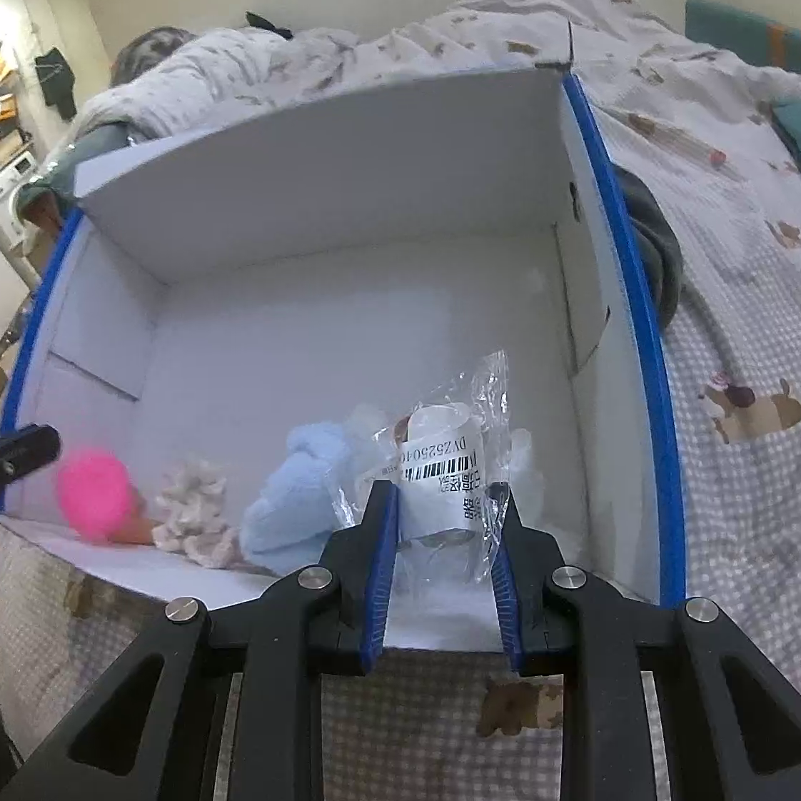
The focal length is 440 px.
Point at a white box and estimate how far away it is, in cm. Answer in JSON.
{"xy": [245, 281], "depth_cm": 31.0}
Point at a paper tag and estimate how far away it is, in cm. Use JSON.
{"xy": [440, 468], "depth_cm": 12.4}
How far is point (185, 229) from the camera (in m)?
0.268
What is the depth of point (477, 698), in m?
0.169
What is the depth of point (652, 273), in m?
0.245
